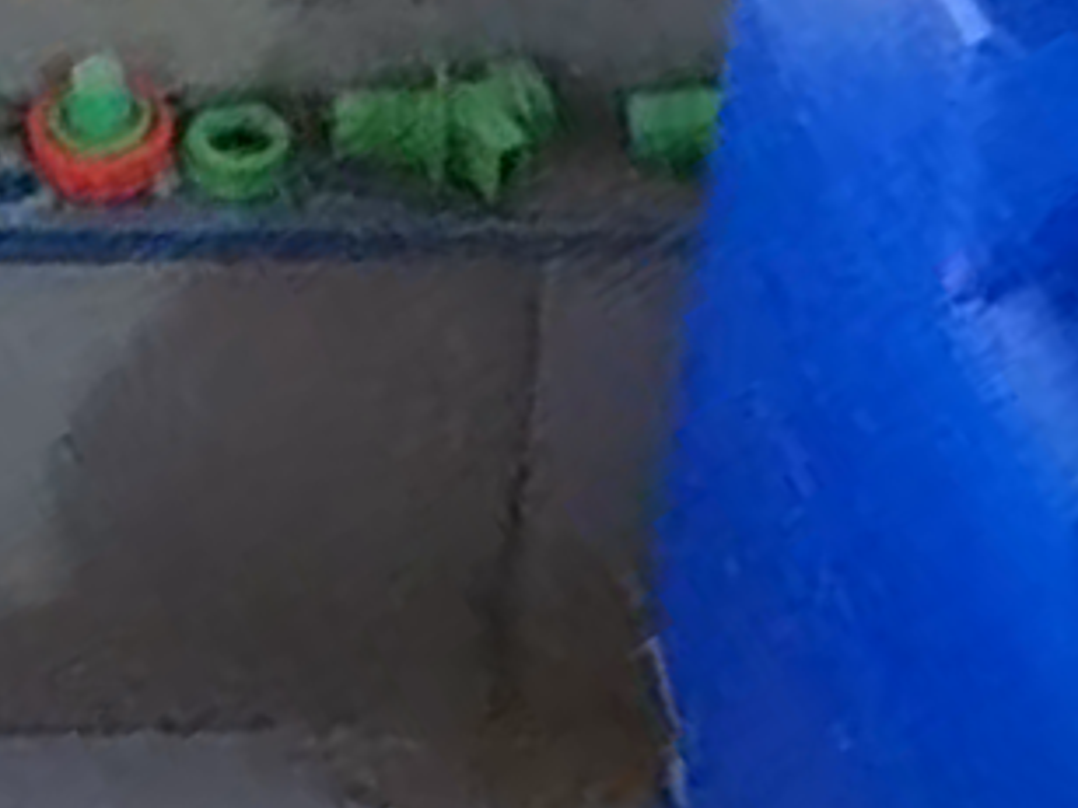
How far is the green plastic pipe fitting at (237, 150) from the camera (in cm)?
70.8
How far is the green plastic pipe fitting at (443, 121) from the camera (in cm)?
69.4
